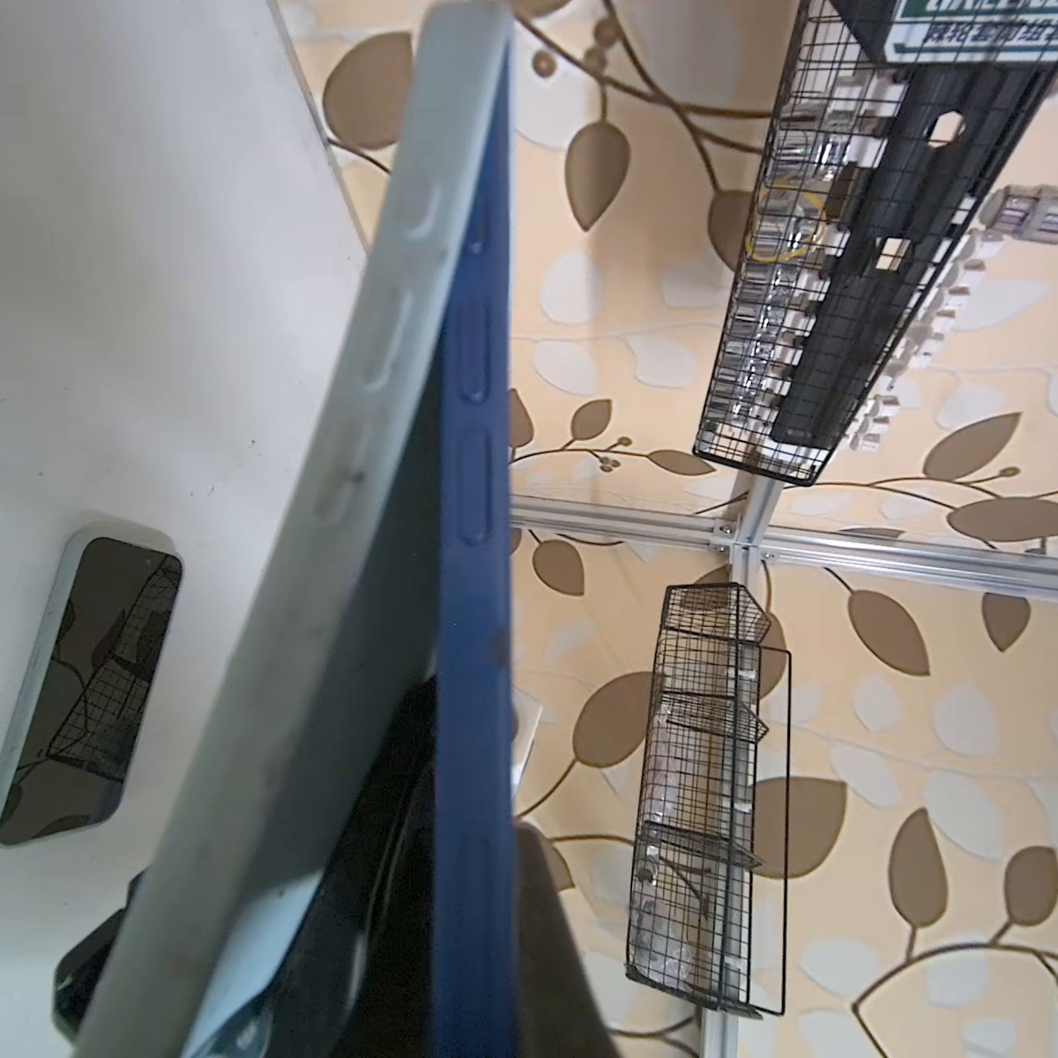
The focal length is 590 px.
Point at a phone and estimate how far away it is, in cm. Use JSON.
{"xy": [68, 751], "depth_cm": 31.0}
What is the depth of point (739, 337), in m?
0.362
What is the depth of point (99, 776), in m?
0.329
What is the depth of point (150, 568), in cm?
34.5
